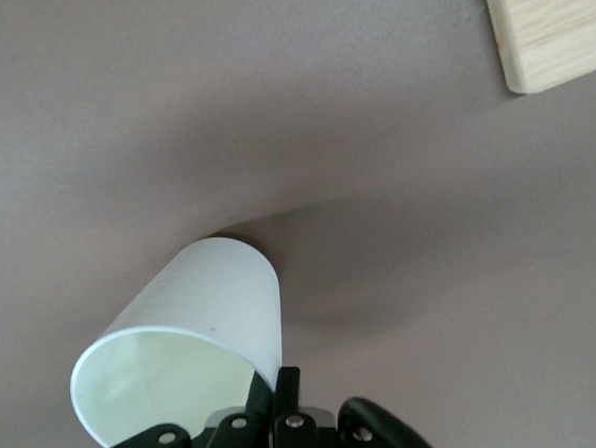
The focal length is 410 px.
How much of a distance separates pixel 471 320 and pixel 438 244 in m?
0.048

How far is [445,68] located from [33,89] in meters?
0.184

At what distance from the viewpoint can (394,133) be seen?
7.23 inches

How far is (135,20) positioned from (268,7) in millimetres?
57

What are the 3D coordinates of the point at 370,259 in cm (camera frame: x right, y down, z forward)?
(3.6, 1.8, 20.5)

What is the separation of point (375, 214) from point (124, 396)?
0.133m

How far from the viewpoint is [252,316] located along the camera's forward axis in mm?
150

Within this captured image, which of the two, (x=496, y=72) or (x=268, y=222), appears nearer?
(x=496, y=72)

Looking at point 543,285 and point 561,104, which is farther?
point 543,285

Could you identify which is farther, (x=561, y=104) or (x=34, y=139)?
(x=34, y=139)

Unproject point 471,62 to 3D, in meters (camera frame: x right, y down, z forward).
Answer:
(0.072, -0.067, 0.171)

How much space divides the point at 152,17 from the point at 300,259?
12.6cm

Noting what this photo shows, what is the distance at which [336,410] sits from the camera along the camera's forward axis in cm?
24.0

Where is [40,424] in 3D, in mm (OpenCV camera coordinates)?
(-169, 131, 265)

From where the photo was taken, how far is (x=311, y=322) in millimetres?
221

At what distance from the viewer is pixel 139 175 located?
20.0 centimetres

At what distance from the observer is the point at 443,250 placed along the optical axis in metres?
0.201

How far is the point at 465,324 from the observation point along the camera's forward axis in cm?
21.4

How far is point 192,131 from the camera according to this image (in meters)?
0.191

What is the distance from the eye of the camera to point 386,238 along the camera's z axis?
20.1cm

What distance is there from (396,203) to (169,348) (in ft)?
0.414
